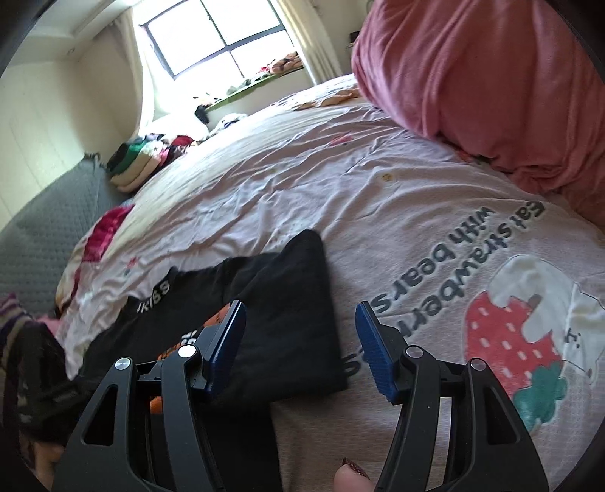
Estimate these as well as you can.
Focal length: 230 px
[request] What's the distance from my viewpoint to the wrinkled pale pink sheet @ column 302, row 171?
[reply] 40.9 cm
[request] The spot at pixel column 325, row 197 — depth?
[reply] 31.9 cm
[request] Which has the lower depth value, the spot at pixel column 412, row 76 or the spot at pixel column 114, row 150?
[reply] the spot at pixel column 412, row 76
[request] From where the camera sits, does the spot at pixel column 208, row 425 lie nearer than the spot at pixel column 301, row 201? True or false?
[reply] true
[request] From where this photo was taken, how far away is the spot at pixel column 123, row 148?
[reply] 137.9 cm
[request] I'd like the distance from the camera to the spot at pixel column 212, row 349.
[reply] 7.9 cm
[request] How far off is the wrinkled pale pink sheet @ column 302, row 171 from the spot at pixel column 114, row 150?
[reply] 272.5 cm
